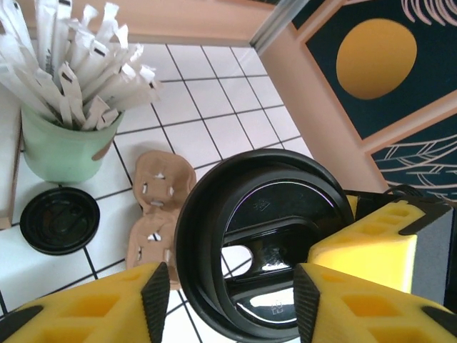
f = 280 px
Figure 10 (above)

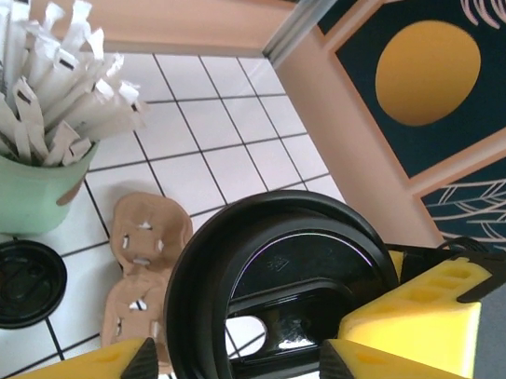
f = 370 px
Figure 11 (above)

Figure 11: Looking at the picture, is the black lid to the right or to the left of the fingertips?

Left

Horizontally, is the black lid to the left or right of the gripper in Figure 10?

Left

